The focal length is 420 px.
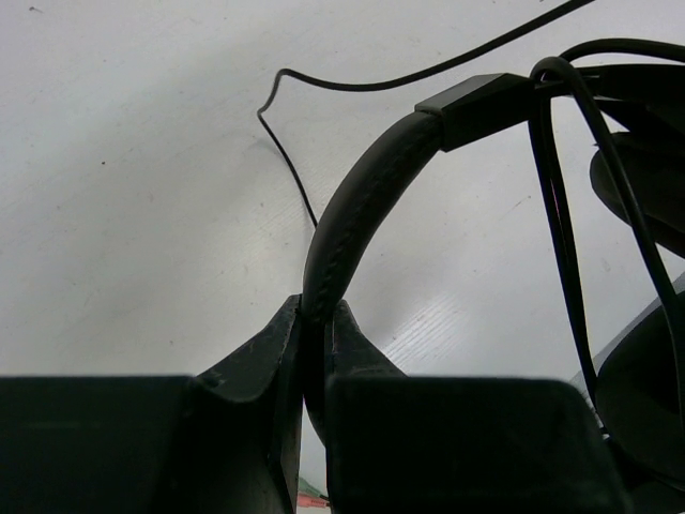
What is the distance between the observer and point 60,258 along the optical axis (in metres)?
0.32

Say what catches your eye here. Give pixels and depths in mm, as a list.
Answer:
- headphones [353,214]: 114 mm

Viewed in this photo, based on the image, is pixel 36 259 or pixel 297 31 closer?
pixel 36 259

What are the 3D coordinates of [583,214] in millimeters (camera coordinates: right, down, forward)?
(239, -44, 400)

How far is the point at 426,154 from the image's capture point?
111mm

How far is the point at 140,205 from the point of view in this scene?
33.7cm

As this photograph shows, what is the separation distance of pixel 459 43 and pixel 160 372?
15.53 inches

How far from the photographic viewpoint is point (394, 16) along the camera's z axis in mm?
386

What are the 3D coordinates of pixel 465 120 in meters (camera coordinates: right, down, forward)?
(0.034, -0.036, 0.108)

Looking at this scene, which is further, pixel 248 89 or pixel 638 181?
pixel 248 89

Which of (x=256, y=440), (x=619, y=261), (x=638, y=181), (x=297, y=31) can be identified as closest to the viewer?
(x=256, y=440)

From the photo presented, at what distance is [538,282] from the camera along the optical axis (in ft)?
1.27

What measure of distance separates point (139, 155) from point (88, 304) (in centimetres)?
12.5

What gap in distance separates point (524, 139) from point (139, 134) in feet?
1.13

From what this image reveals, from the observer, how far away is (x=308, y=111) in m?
0.36

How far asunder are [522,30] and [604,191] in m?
0.36

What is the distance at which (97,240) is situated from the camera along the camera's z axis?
0.33 metres

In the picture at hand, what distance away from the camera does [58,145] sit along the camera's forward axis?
0.33 meters
